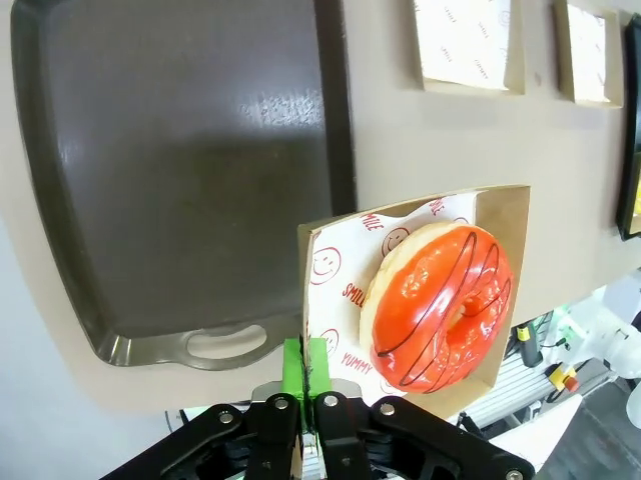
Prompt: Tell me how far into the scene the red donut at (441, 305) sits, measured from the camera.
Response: Roughly 153 mm.

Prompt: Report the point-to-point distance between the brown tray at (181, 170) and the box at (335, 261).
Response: Roughly 206 mm.

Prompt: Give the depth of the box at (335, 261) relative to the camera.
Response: Roughly 149 mm.

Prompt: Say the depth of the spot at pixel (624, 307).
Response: Roughly 1492 mm.

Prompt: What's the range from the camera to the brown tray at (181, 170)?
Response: Roughly 295 mm.

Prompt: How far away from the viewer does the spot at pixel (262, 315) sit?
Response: Roughly 371 mm.

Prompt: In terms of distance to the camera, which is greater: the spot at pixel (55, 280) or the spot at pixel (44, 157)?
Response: The spot at pixel (55, 280).

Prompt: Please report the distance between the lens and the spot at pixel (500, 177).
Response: Roughly 381 mm.

